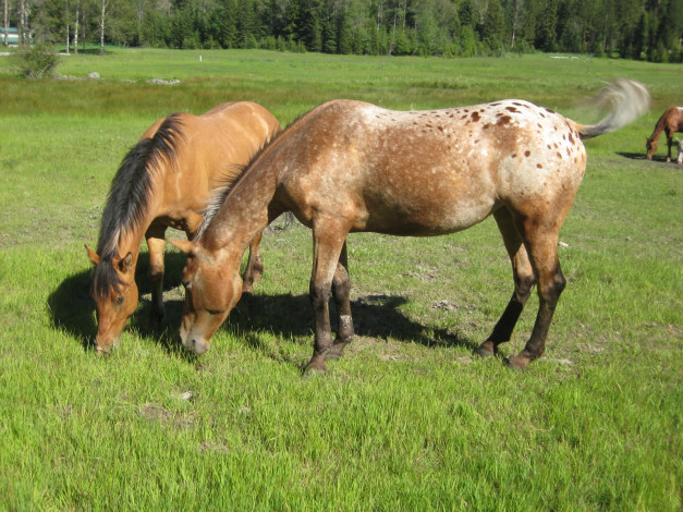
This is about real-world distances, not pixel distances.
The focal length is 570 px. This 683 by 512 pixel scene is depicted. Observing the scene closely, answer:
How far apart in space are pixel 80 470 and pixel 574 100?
17.1 feet

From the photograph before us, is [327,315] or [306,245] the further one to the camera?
[306,245]

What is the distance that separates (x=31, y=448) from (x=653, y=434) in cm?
376

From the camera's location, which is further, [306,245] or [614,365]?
[306,245]

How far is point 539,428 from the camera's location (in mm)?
3764

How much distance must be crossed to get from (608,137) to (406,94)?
15.2 metres

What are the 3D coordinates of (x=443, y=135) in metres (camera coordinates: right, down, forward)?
(0.85, -0.99, 4.75)

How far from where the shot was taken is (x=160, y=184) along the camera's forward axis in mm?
5406

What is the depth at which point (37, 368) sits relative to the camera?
4.44 meters

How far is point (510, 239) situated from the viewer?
5398 mm

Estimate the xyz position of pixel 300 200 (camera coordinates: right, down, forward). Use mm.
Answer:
(-341, -453, 4734)

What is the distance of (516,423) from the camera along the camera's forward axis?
384 cm

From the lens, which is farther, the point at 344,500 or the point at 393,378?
the point at 393,378

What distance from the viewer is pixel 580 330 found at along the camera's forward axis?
5914 mm

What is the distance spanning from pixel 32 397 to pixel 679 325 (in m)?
6.07

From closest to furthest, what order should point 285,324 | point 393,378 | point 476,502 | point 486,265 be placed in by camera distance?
point 476,502, point 393,378, point 285,324, point 486,265

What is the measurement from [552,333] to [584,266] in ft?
8.17

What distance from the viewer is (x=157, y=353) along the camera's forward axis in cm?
498

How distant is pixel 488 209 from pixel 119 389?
3.22 metres

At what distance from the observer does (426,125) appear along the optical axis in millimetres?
4828

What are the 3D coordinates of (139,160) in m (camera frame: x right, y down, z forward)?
(-1.86, -0.88, 5.29)

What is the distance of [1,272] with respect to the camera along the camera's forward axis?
22.0ft

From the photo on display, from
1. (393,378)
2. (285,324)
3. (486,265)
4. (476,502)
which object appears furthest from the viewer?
(486,265)
